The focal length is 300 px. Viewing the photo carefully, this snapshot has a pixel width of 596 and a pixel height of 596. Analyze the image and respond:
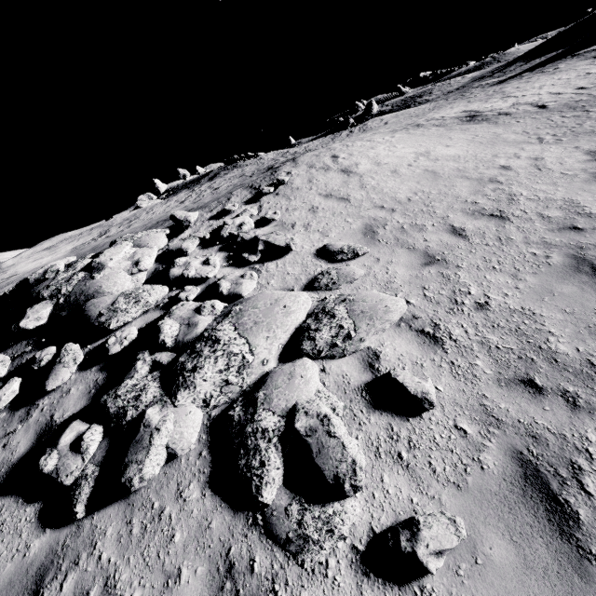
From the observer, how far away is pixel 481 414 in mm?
3797

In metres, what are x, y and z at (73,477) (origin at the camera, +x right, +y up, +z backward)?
(-3.25, -2.59, -4.30)

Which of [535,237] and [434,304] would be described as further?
[535,237]

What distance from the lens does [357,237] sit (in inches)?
299

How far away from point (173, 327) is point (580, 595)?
612 cm

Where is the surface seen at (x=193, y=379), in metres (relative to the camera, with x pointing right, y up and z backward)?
(-1.67, -1.30, -4.74)

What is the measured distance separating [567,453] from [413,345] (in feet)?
6.93

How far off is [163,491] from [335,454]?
240cm

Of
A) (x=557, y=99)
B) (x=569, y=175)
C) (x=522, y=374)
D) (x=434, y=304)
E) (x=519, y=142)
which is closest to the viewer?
(x=522, y=374)

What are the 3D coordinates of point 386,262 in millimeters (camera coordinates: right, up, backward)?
(1944, 792, -6582)

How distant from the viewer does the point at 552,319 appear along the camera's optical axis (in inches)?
179

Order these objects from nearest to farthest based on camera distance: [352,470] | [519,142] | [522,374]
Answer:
[352,470] < [522,374] < [519,142]

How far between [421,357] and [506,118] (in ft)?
52.7

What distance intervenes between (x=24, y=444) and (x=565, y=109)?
21.5 m

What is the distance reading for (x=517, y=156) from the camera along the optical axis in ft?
31.1

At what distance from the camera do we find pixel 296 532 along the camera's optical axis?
3.22 meters

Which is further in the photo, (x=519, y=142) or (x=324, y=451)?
(x=519, y=142)

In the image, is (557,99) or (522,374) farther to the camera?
(557,99)

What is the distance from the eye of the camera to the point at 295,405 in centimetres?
419

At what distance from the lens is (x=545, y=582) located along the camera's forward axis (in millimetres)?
2568

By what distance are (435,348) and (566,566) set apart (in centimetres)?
260

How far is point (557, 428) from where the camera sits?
3432mm

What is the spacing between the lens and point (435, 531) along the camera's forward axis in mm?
2928
